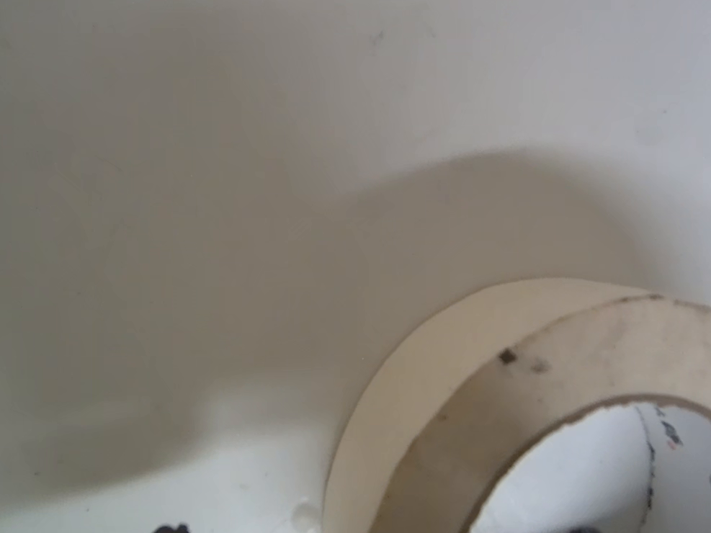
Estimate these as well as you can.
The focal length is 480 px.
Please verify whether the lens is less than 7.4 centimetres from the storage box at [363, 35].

no

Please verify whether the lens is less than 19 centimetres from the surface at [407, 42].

yes

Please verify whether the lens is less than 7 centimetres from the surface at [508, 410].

no

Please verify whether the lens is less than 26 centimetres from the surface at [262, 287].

yes

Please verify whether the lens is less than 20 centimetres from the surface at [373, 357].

yes

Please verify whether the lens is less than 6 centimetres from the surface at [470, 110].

no

